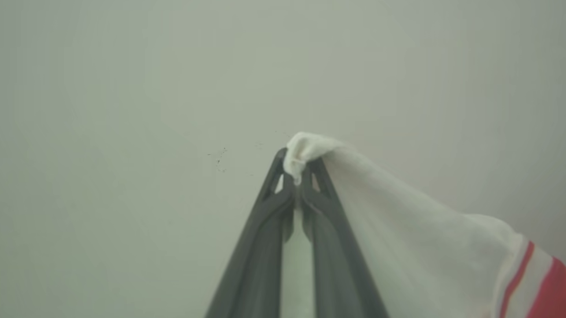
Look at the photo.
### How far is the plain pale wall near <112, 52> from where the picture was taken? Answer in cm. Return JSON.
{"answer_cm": 38.8}

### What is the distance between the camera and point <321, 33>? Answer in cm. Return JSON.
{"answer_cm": 40.0}

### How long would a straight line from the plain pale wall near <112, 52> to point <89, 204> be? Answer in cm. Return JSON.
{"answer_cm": 20.5}

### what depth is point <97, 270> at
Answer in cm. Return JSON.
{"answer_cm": 38.4}

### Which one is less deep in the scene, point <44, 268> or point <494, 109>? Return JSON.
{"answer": "point <44, 268>"}

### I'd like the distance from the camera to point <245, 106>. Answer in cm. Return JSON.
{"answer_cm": 41.1}

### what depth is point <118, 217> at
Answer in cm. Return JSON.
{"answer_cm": 38.7}

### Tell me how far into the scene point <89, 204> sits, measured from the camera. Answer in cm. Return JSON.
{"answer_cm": 38.5}

